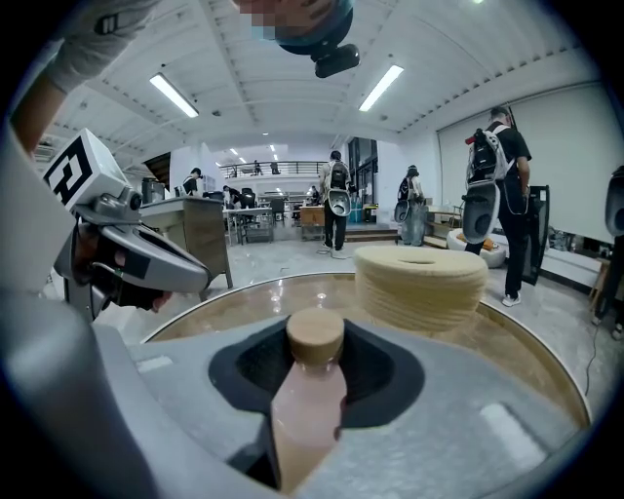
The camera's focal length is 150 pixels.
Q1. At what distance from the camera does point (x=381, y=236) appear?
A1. About 344 cm

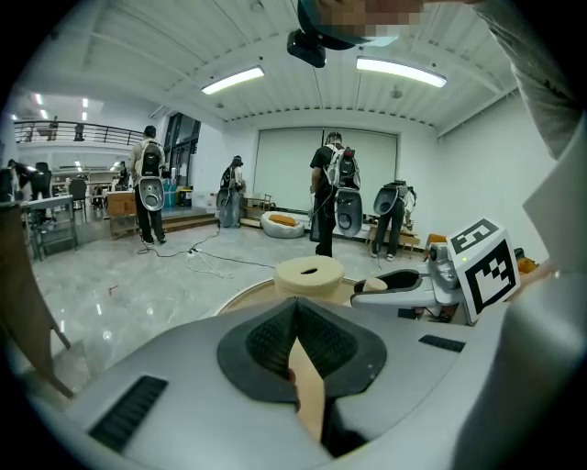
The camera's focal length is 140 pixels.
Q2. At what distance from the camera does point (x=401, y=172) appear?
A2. About 247 cm

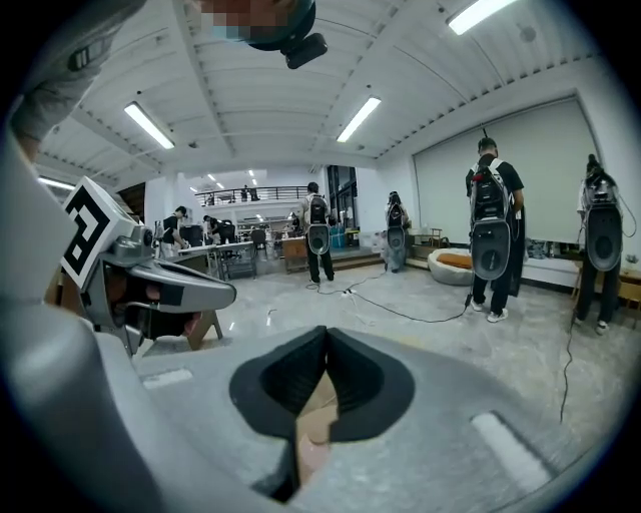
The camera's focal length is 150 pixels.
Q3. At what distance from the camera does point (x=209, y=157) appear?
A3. About 270 cm

